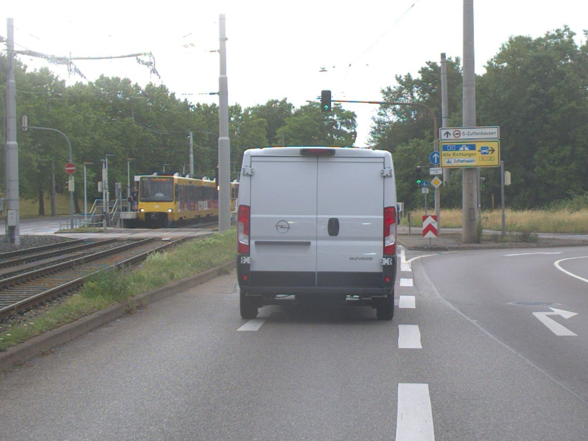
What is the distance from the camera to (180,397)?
11131 mm

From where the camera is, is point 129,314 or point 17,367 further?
point 129,314

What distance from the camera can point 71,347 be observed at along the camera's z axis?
14883 mm

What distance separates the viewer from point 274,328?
57.4 ft

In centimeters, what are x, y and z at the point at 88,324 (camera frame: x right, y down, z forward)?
(-235, 118, 1632)

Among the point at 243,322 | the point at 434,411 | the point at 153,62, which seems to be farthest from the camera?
the point at 153,62

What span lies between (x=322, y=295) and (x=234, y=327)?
1234 millimetres

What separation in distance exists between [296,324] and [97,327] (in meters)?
2.85

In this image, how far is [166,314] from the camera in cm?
1968

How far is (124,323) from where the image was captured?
18026 mm

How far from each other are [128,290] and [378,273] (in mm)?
4104

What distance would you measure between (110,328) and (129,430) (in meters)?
7.90

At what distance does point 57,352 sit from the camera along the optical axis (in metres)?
14.2

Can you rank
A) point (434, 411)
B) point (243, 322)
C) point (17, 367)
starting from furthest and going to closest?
point (243, 322) → point (17, 367) → point (434, 411)

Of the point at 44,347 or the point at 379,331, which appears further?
the point at 379,331

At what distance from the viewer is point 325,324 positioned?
18144 millimetres

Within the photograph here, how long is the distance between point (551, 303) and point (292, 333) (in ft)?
22.1

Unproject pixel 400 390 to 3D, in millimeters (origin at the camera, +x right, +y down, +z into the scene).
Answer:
(874, 1389, 11678)

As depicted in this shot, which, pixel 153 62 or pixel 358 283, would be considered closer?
pixel 358 283

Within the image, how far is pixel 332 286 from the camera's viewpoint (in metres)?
17.2

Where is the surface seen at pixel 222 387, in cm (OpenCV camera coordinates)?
(-59, 137, 1176)

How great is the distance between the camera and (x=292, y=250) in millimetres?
17226

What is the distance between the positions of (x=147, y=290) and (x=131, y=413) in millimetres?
11301
